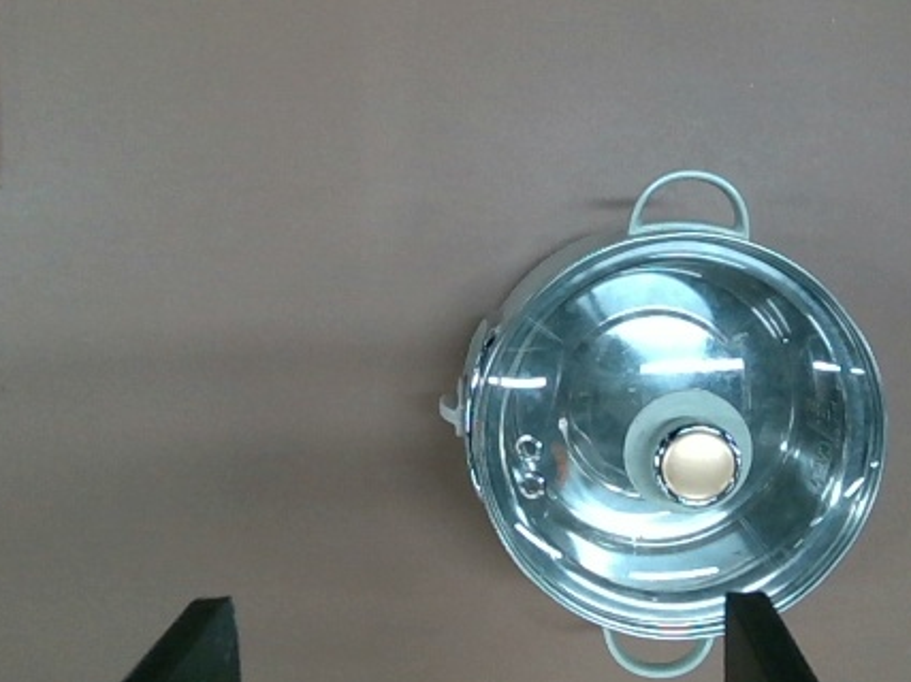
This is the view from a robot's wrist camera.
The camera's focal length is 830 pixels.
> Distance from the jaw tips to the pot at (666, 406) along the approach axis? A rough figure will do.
Still 30 cm.
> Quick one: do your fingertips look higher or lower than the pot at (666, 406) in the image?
In the image, the fingertips appear lower than the pot at (666, 406).
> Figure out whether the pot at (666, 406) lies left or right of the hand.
For the pot at (666, 406), it's right.
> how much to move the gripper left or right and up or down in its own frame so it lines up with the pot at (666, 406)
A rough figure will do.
Move 9 cm to the right and 3 cm down.
